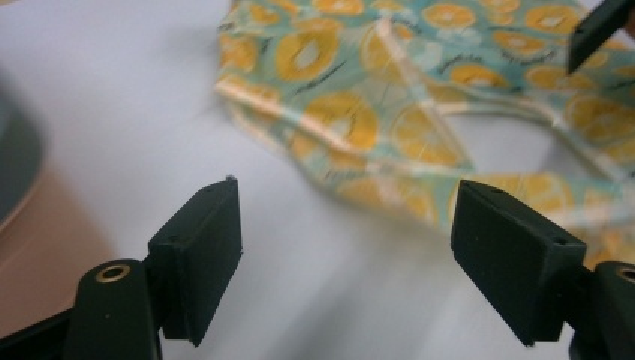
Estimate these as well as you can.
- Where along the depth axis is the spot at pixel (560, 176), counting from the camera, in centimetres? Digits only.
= 20.2
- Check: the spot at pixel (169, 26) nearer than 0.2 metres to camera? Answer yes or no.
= No
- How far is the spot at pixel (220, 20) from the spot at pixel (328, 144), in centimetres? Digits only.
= 17.7
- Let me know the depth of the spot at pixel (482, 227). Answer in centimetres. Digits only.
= 8.6
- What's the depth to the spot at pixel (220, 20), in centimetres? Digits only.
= 29.0
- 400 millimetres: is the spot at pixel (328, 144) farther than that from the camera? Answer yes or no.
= No
